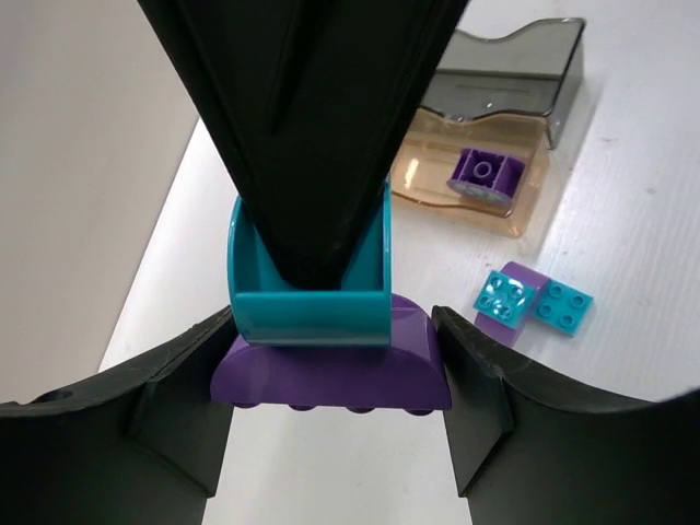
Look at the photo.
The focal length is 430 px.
[INFO] the spot at pixel [649, 413]/the spot at pixel [466, 471] closer to camera: spot at pixel [649, 413]
[INFO] distance from the spot at pixel [76, 445] to the spot at pixel [465, 493] (cm): 9.0
[INFO] range to the spot at pixel [76, 445] (cm): 6.0
[INFO] the spot at pixel [9, 298] camera range (cm): 50.2
[INFO] the spot at pixel [403, 251] observed depth (cm): 41.4
